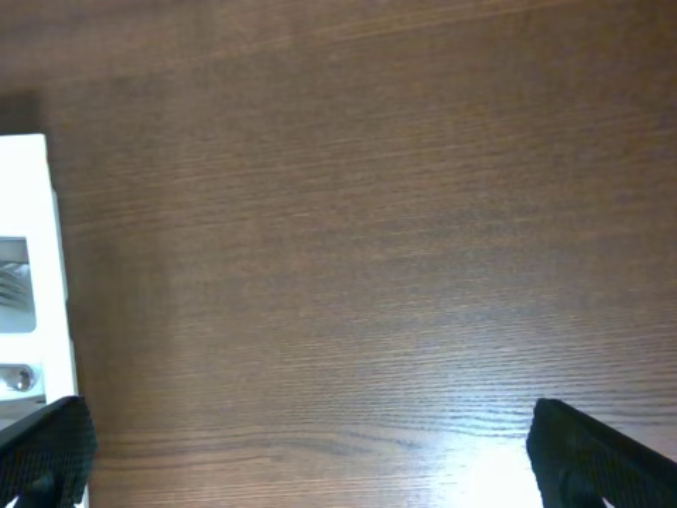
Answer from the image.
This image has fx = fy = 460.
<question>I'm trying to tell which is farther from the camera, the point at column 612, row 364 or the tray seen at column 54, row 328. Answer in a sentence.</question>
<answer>Between the tray seen at column 54, row 328 and the point at column 612, row 364, the one that lies farther from the camera is the point at column 612, row 364.</answer>
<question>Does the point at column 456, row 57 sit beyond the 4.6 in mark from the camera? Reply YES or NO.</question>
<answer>YES</answer>
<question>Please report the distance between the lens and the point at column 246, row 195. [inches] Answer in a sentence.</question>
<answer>The point at column 246, row 195 sits 11.8 in from the camera.</answer>
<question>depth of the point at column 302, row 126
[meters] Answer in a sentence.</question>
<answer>Along the camera's viewing axis, the point at column 302, row 126 is 0.294 m out.</answer>
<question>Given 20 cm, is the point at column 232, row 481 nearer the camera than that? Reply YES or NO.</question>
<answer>NO</answer>
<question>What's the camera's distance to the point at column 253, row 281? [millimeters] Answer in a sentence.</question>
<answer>The camera is separated from the point at column 253, row 281 by 306 mm.</answer>
